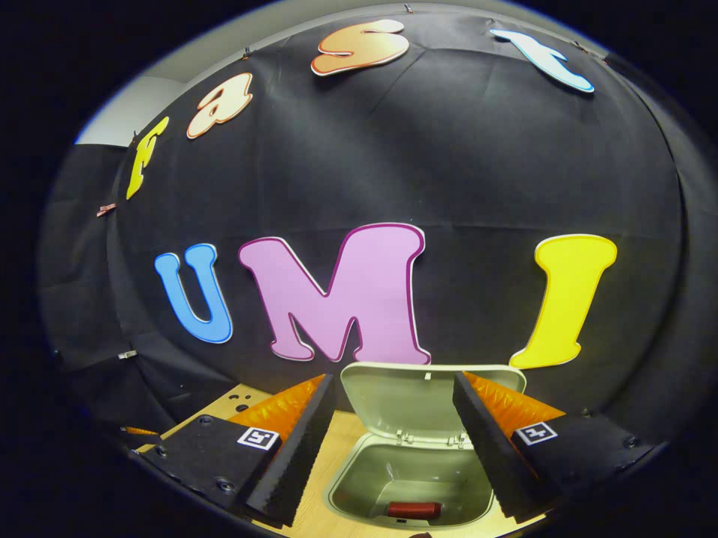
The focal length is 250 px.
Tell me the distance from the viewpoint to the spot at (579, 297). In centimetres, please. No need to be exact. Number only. 26
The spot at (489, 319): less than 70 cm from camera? Yes.
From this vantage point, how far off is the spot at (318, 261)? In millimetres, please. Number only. 389
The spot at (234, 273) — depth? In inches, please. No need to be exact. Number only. 18
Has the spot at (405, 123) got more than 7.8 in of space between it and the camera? Yes.
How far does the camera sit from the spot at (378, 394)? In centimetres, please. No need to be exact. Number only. 23
